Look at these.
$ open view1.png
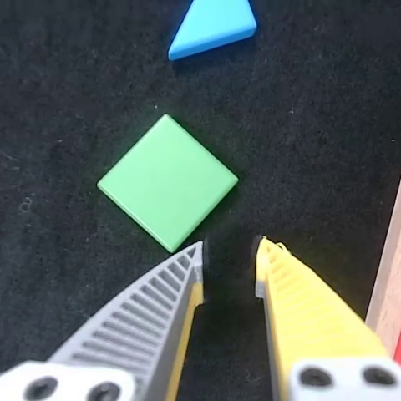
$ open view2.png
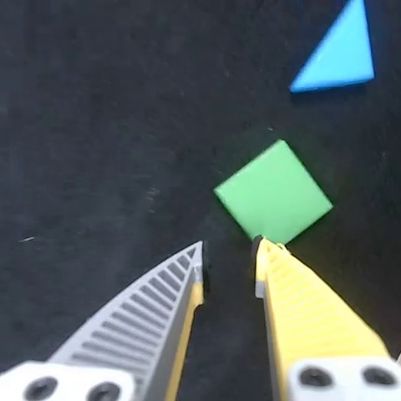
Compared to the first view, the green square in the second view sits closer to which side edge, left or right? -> Right
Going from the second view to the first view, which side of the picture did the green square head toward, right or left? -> Left
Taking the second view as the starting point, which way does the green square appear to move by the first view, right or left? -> Left
